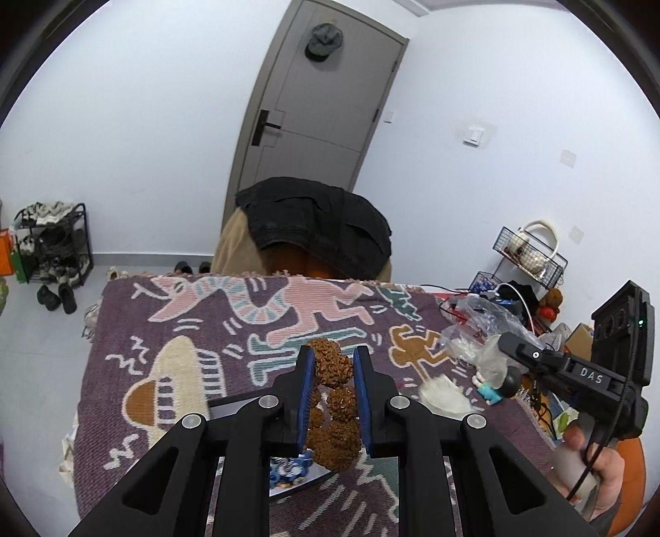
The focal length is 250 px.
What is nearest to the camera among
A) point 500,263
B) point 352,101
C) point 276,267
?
point 276,267

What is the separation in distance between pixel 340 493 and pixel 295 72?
1.769m

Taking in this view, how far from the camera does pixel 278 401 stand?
0.259 ft

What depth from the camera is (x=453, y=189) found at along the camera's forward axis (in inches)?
41.37

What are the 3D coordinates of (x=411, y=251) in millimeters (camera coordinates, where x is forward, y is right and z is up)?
(1316, 425, 194)

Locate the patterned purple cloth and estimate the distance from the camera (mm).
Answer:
(165, 331), 324 mm

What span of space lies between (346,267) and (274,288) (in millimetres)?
288

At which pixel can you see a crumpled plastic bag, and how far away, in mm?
(483,326), 517 mm

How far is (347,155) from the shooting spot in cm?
161.5

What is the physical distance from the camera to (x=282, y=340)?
1.309 ft

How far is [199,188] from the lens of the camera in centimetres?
134.2

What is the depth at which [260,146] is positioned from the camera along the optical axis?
1338mm

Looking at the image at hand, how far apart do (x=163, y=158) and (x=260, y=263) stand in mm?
1181

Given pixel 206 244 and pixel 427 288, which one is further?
pixel 206 244

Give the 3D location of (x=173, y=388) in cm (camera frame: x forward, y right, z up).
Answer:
(25.8, -20.2, -12.9)

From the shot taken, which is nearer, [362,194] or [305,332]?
[305,332]

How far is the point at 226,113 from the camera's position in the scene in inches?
44.28

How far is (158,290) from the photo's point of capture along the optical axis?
367 millimetres

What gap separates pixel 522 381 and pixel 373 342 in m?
0.406

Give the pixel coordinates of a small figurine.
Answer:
[489,392]
